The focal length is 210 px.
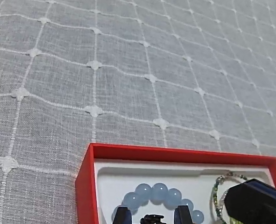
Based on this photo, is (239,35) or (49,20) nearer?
(49,20)

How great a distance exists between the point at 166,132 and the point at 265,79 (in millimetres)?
315

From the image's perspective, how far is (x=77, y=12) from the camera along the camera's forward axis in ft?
1.138

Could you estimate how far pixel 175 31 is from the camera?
429 millimetres

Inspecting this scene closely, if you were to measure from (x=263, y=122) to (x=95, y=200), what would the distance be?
311 millimetres

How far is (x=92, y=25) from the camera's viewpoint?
1.100 ft

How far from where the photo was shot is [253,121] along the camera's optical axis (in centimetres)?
33.8

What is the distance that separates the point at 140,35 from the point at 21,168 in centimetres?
26.2

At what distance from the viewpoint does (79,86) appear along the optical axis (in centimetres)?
25.2

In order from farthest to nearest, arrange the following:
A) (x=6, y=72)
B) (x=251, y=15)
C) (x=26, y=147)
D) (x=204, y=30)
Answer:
(x=251, y=15), (x=204, y=30), (x=6, y=72), (x=26, y=147)

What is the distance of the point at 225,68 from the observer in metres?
0.413

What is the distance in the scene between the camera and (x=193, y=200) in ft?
0.557

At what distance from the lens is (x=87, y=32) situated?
0.319 metres

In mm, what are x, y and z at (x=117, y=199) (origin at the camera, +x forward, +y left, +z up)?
(148, 13, -54)

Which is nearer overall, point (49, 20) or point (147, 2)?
point (49, 20)

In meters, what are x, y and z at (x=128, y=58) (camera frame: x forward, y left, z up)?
(0.313, 0.013, 0.068)

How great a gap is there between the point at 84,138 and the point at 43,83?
0.075m
